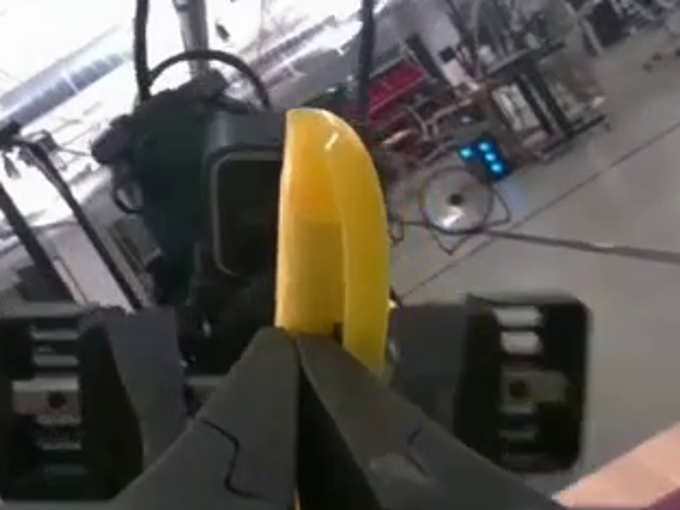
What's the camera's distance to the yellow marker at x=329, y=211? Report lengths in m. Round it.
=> 0.11 meters
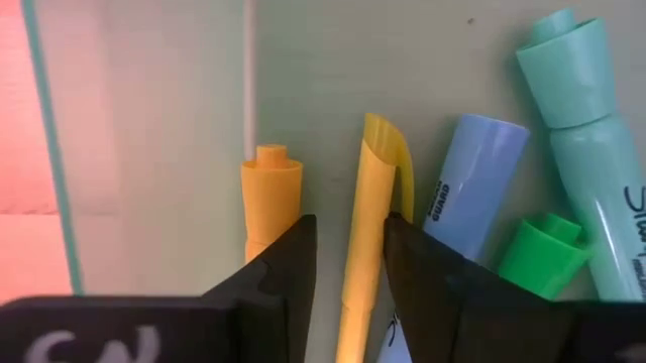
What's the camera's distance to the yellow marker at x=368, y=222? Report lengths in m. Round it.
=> 0.10 meters
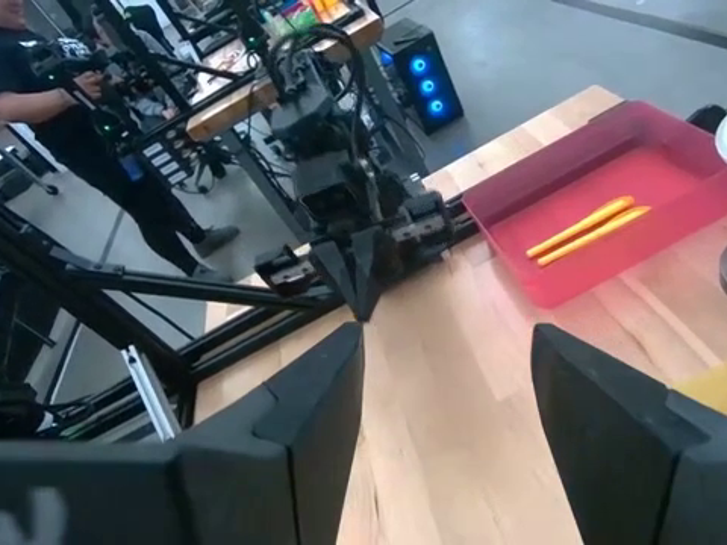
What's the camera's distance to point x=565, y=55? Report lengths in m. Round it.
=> 2.69 meters
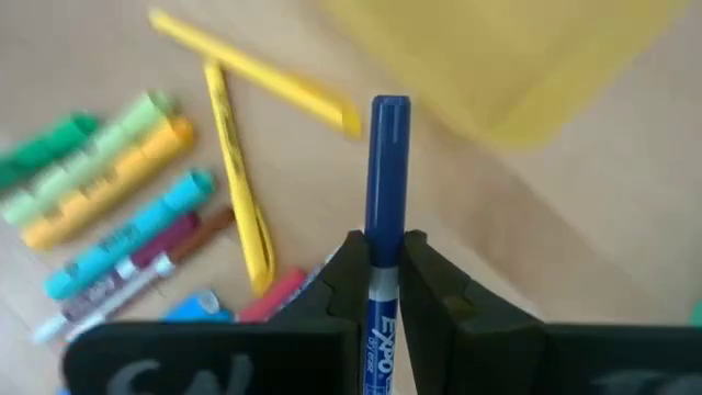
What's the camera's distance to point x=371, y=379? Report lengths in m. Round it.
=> 0.11 meters
